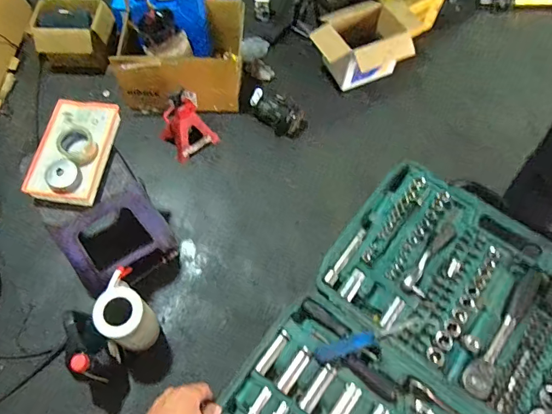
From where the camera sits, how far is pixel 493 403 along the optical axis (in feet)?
2.31

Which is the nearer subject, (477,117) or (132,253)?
(132,253)

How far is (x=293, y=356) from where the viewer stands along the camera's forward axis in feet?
2.30

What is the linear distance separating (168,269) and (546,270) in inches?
45.49

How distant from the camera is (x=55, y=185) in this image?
109.4 cm

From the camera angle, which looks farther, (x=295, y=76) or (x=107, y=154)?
(x=295, y=76)

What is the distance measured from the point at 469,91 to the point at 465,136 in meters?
0.24

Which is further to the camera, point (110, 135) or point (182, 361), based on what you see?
point (182, 361)

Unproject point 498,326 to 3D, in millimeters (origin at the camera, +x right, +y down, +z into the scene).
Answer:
(366, 198, 759)

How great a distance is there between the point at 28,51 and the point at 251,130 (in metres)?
1.16

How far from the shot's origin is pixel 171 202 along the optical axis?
1706mm

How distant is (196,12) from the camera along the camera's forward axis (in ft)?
5.56

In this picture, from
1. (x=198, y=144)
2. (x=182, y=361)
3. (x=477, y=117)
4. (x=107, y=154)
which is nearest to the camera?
(x=107, y=154)

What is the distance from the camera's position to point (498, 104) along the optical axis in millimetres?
2251

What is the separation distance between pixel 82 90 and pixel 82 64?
11.7cm

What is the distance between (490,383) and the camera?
2.341ft

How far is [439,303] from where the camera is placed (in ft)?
2.50

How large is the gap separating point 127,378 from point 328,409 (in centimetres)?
95.9

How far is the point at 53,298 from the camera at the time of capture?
4.891 ft

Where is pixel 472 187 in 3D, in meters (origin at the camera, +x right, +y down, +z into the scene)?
(0.413, -0.043, 0.957)

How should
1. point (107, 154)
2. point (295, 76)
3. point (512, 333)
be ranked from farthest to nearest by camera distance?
1. point (295, 76)
2. point (107, 154)
3. point (512, 333)

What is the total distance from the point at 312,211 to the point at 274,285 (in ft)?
1.12

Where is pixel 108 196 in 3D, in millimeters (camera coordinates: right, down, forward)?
(-470, -30, 1150)
